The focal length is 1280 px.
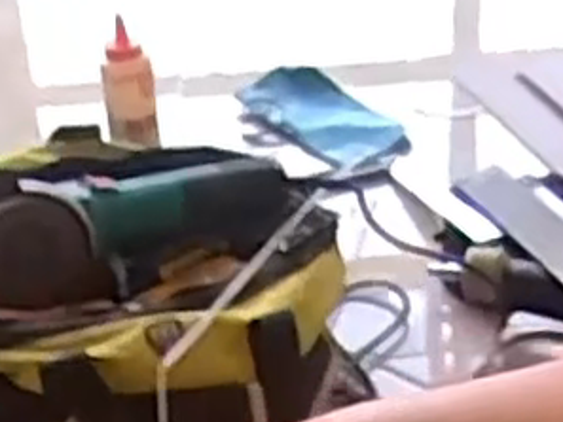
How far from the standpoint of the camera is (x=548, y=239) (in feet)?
4.268

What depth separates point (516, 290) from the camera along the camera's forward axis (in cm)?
124.8

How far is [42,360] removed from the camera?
1.008 meters

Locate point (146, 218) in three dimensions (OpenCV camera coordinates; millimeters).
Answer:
(-126, 7, 1197)

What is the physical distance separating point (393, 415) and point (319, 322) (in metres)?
0.740

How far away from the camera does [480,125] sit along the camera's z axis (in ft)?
5.317

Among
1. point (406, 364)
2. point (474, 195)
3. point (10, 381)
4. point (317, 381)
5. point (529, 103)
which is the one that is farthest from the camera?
point (529, 103)

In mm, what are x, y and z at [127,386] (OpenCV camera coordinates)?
(-124, 142, 1023)

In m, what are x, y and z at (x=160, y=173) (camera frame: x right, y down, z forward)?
(-0.117, -0.037, 1.233)

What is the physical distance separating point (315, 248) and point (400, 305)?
0.522 feet

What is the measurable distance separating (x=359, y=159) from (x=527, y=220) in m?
0.280

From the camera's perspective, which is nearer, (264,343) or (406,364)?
(264,343)

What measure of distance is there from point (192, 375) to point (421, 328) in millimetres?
306

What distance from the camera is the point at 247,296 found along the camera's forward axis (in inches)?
43.74

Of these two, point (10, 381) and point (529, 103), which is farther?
point (529, 103)

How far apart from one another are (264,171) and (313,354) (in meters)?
0.188

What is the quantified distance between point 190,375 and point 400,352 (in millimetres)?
290

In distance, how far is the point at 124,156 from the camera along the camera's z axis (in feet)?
4.129

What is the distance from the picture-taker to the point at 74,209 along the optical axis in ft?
3.743

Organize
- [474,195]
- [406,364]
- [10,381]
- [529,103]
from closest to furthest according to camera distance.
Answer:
[10,381], [406,364], [474,195], [529,103]

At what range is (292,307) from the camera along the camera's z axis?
1114 mm

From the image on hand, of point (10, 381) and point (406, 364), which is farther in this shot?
point (406, 364)

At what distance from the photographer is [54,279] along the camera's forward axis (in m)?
1.128
